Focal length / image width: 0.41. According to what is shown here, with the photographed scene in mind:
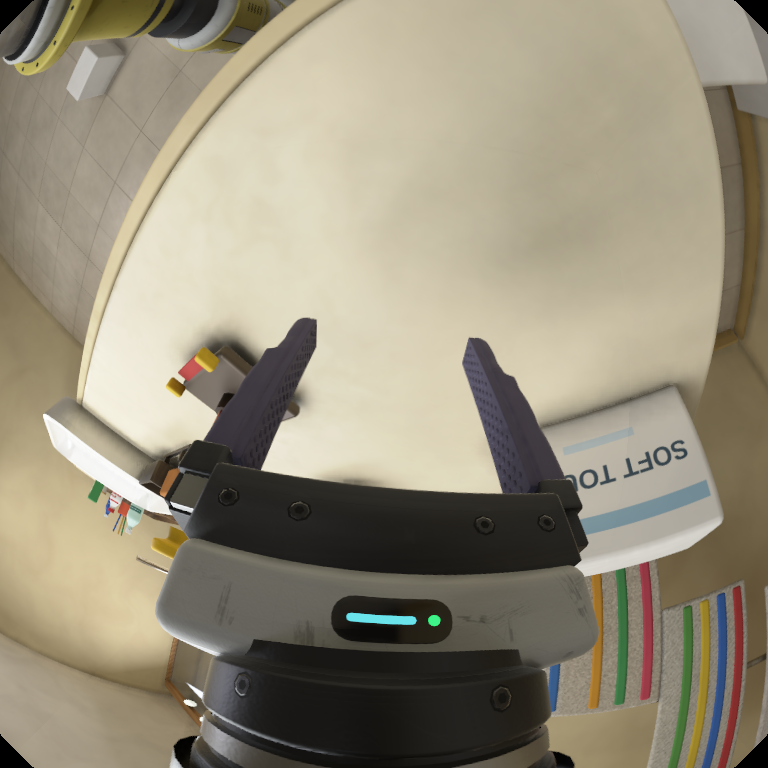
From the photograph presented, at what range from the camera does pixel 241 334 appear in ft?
0.894

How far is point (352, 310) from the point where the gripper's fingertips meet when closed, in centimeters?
8.5

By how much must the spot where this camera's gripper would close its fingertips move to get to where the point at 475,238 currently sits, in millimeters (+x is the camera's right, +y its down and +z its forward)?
(55, -70, 14)

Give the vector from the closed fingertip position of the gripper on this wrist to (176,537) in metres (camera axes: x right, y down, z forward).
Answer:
(-0.186, 0.158, 0.043)

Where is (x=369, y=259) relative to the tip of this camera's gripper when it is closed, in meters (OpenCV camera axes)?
(-0.014, -0.062, 0.037)

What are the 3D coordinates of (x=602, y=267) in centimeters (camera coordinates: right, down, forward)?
(15.5, -8.3, 17.4)

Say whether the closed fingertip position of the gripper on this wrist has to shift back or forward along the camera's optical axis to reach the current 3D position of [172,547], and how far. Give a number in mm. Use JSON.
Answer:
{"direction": "forward", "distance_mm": 28}

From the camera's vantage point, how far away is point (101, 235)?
106.3 centimetres

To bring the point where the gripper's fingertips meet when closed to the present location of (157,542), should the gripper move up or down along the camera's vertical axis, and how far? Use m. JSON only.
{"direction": "down", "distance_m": 0.157}

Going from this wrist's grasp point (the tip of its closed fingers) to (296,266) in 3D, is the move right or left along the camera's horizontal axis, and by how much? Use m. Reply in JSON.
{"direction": "left", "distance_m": 0.068}

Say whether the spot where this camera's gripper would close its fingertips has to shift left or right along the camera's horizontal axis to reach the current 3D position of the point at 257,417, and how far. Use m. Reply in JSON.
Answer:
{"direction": "left", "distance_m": 0.044}

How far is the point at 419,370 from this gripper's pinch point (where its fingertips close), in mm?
117

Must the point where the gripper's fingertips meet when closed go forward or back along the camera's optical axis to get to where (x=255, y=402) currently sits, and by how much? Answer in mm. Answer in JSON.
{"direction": "back", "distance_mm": 70}

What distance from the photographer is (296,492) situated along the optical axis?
2.33 inches

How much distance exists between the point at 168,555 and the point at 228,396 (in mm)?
174

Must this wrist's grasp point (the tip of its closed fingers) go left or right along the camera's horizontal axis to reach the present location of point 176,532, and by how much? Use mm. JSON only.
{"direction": "left", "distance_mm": 186}

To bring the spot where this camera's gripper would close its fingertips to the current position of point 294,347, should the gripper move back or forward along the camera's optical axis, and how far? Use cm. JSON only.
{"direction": "back", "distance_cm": 3.5}

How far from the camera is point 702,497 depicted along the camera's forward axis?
6.23 inches
